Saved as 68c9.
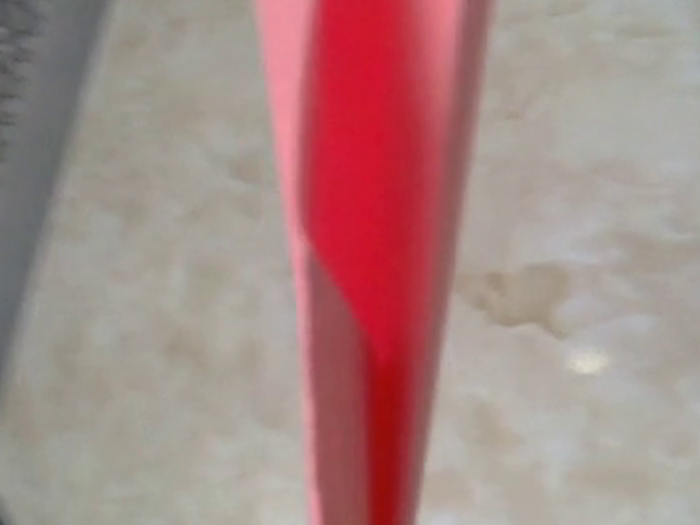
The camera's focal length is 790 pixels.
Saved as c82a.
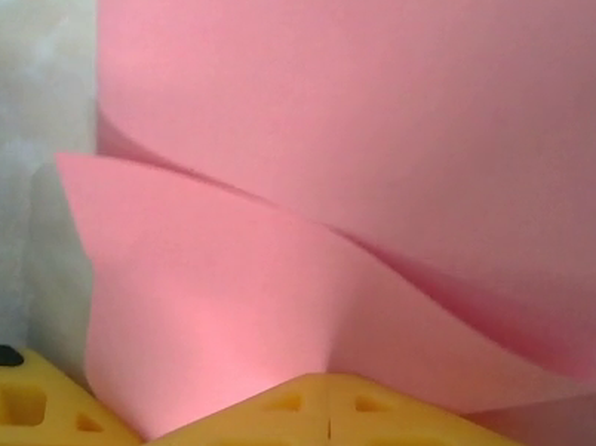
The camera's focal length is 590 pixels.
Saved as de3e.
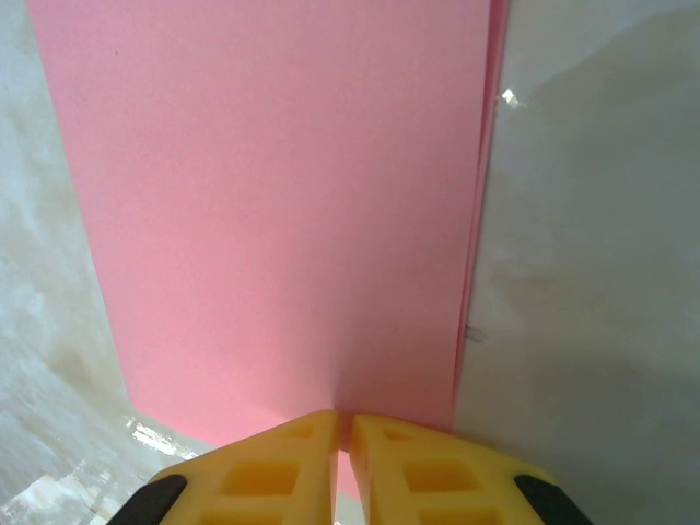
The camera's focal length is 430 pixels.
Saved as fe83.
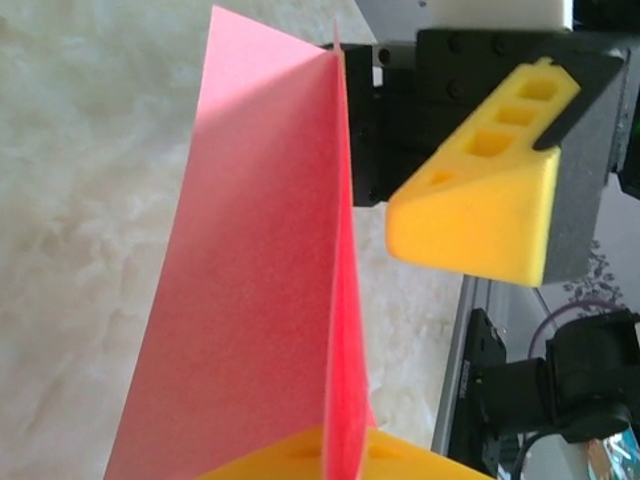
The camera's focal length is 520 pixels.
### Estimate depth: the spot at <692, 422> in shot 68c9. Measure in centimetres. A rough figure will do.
24 cm.

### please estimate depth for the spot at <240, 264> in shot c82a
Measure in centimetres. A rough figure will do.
9 cm.

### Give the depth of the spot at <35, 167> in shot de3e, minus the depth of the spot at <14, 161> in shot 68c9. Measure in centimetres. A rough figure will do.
-59 cm.

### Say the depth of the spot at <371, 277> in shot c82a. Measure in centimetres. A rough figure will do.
8 cm.

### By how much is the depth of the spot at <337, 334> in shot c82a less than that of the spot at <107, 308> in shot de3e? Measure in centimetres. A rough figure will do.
3 cm.

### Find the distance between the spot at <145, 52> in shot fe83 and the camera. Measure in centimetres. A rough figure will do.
28 cm.

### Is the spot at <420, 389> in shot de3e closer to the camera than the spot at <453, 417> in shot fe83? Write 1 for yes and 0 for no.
1

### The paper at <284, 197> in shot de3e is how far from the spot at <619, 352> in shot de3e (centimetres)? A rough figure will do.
6 cm.

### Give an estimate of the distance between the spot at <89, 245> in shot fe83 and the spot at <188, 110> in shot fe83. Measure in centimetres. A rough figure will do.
11 cm.

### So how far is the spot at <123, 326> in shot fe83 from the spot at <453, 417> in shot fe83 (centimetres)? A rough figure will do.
30 cm.

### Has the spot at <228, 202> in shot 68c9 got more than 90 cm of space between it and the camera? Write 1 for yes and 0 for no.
0

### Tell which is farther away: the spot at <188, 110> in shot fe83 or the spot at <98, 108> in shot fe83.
The spot at <188, 110> in shot fe83.

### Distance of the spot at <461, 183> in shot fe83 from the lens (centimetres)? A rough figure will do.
10 cm.

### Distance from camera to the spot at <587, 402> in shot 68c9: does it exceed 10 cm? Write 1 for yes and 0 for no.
1

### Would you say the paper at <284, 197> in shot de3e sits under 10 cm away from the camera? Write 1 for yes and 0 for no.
1

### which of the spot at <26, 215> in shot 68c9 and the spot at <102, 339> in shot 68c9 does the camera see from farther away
The spot at <26, 215> in shot 68c9.

